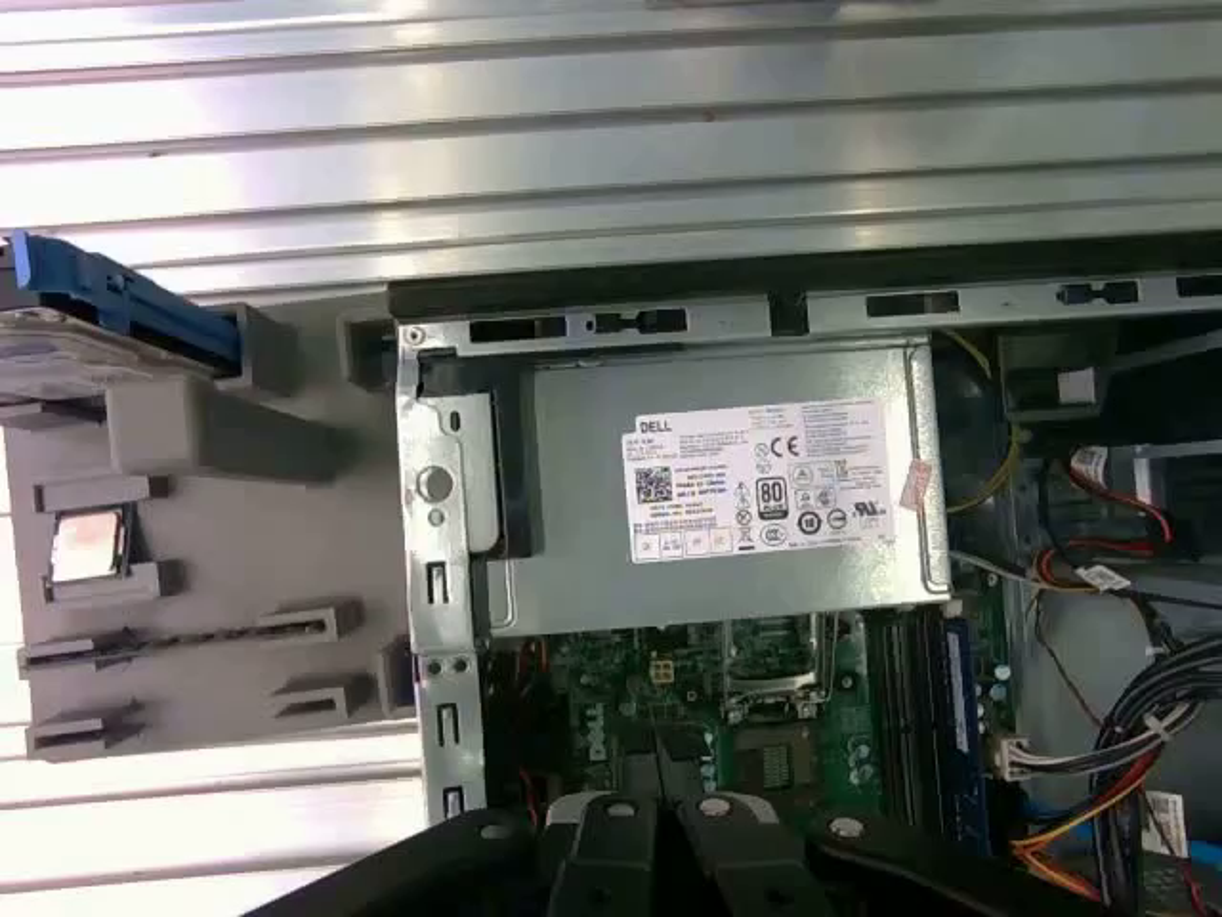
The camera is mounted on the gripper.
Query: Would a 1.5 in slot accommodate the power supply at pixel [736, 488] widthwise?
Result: no
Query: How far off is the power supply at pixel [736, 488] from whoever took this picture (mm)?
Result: 220 mm
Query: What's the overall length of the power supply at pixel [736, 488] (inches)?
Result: 4.8 in
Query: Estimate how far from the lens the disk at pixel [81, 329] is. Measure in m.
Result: 0.242 m
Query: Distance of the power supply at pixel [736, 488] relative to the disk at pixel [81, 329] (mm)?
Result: 215 mm
